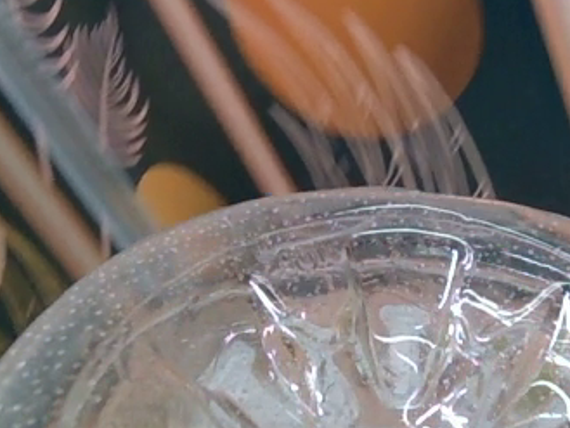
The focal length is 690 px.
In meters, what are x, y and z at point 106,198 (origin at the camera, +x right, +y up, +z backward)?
(-0.214, 0.019, -0.873)

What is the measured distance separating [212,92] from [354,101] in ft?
0.53

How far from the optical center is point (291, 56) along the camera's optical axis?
1.956ft

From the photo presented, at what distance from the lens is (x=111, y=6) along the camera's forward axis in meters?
0.69

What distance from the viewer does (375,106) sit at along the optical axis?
1.889ft

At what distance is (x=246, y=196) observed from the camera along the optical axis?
0.76 metres

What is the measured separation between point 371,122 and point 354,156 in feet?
0.16

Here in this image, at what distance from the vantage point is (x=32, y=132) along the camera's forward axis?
831 millimetres

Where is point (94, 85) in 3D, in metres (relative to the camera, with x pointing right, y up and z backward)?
(-0.205, 0.140, -0.787)

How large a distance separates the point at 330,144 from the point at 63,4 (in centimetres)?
31.7

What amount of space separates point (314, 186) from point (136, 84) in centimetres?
22.2

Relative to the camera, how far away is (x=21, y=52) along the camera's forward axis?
80.7cm

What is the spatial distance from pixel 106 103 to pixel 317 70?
30.5cm

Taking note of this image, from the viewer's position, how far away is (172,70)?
27.48 inches

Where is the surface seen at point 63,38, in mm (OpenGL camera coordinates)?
(-232, 185, -767)

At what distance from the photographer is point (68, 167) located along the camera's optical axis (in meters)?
0.86

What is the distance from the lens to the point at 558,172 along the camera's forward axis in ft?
1.67
